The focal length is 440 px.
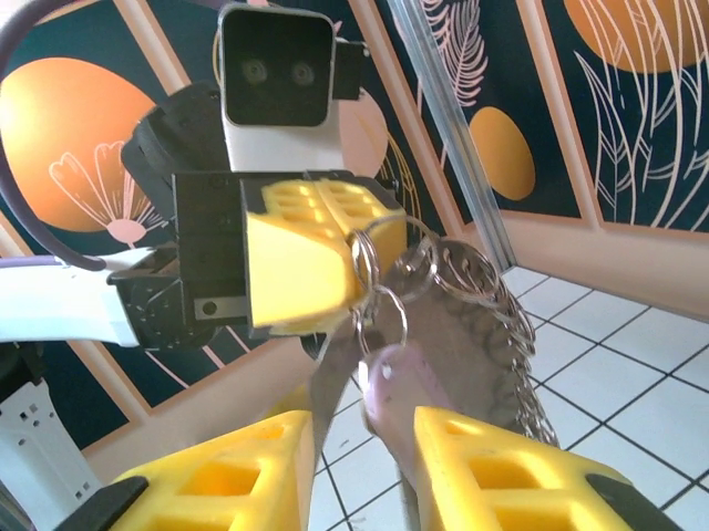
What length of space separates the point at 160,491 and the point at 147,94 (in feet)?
2.506

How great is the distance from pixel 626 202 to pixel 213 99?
56.8 cm

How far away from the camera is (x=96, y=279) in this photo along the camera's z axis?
29.4cm

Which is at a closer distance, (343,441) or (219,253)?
(219,253)

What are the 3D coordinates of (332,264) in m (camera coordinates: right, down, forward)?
(-0.005, -0.001, 0.113)

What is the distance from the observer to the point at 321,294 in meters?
0.117

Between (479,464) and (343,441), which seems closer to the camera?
(479,464)

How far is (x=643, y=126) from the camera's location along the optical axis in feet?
1.677

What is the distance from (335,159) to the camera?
19.1 centimetres

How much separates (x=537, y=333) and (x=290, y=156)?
1.943 feet

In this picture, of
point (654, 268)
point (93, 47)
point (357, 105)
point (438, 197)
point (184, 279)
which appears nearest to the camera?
point (184, 279)

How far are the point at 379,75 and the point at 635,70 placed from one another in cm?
43.3

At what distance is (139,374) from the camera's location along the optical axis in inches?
30.31

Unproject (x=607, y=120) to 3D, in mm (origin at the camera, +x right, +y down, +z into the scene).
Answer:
(321, -190, 549)

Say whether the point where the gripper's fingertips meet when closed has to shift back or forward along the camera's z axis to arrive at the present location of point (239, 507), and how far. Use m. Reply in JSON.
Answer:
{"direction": "back", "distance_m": 0.036}

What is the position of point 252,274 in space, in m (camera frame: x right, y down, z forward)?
(-0.030, 0.001, 0.128)

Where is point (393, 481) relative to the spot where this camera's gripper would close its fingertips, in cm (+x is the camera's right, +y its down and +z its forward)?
(4.7, 22.9, 44.9)

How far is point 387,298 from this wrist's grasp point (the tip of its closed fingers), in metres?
0.036

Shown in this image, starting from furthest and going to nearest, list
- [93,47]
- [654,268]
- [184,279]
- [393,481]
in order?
[93,47] → [654,268] → [393,481] → [184,279]

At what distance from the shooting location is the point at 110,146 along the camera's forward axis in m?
0.688

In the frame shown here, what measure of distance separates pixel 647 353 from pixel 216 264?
0.565 m

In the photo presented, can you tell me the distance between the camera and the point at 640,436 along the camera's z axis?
17.67 inches

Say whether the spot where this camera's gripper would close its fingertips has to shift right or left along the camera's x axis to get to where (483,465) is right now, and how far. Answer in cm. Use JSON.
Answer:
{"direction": "right", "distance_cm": 1.9}

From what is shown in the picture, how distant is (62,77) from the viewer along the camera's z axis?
650 millimetres

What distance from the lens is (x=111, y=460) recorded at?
787 millimetres

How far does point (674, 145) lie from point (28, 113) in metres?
0.868

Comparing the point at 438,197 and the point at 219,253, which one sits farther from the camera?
the point at 438,197
